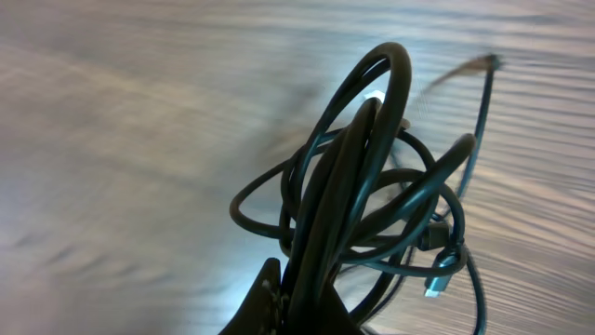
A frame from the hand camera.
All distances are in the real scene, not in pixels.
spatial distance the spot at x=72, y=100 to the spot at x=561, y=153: 40.1 centimetres
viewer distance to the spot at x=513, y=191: 24.8 centimetres
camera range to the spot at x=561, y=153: 24.1 centimetres
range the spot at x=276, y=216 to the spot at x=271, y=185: 2.7 centimetres
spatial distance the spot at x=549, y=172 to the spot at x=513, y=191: 3.2 centimetres
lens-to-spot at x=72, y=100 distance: 24.6 centimetres
